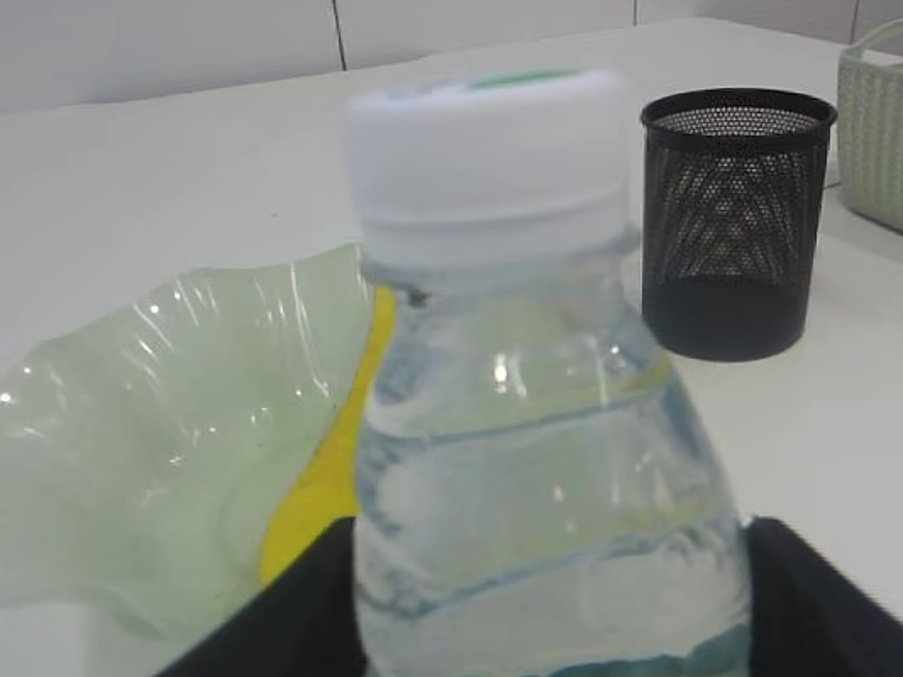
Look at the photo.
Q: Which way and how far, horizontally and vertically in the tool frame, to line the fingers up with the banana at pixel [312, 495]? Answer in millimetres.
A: left: 73 mm, then down: 55 mm
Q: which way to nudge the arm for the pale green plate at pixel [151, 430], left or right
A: left
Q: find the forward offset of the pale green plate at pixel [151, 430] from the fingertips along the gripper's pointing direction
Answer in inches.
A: 7.1 in
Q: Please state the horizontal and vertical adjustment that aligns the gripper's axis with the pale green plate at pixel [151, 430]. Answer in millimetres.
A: left: 149 mm, then down: 61 mm
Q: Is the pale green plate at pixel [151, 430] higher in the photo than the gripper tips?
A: yes
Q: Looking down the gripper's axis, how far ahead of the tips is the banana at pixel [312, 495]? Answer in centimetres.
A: 12.2 cm
